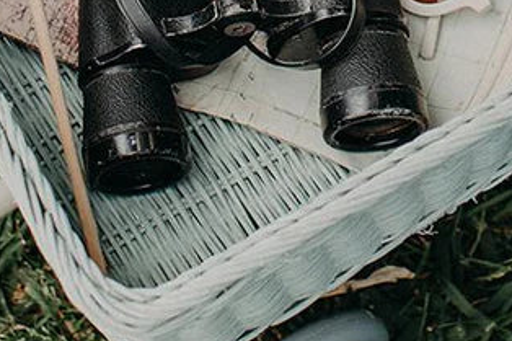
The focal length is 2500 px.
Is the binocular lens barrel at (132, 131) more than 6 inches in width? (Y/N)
N.
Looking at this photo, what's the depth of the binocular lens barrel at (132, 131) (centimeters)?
122.6 centimeters.
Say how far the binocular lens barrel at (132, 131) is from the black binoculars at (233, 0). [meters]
0.081 meters.
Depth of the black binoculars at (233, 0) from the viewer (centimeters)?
122.3 centimeters.
